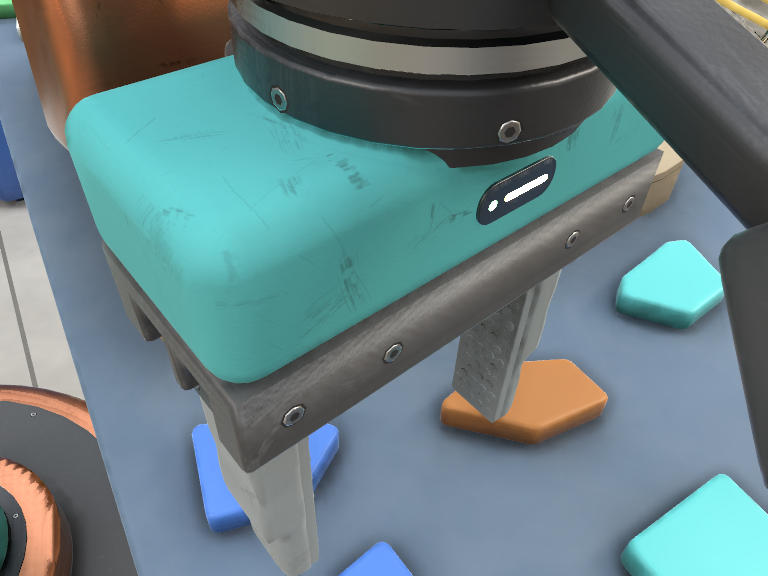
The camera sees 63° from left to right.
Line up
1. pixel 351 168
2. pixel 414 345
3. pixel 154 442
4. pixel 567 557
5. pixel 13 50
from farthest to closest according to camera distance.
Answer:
pixel 13 50
pixel 154 442
pixel 567 557
pixel 414 345
pixel 351 168

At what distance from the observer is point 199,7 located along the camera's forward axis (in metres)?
0.16

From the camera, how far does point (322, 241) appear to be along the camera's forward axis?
79mm

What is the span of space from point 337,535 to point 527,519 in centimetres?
7.7

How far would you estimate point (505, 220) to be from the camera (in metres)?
0.11

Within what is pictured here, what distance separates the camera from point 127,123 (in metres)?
0.09

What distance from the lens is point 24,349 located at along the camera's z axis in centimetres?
141.4

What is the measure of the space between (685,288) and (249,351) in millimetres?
312

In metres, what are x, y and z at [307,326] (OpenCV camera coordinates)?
(-0.011, 0.005, 0.087)

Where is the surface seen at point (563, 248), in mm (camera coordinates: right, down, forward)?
(38, -8, 133)

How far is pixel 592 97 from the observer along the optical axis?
88 millimetres

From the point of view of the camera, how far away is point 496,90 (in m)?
0.08

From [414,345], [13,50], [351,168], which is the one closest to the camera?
[351,168]

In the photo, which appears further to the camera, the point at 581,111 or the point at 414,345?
the point at 414,345

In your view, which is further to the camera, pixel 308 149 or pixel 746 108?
pixel 308 149

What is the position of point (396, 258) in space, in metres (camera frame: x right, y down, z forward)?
(0.002, -0.004, 0.092)

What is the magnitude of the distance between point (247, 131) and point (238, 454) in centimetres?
4.9

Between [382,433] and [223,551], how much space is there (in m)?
0.08

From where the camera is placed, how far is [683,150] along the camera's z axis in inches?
2.32

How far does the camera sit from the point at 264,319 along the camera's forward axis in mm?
80

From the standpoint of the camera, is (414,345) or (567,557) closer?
(414,345)

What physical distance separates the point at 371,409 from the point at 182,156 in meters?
0.22

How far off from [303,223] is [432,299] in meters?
0.04
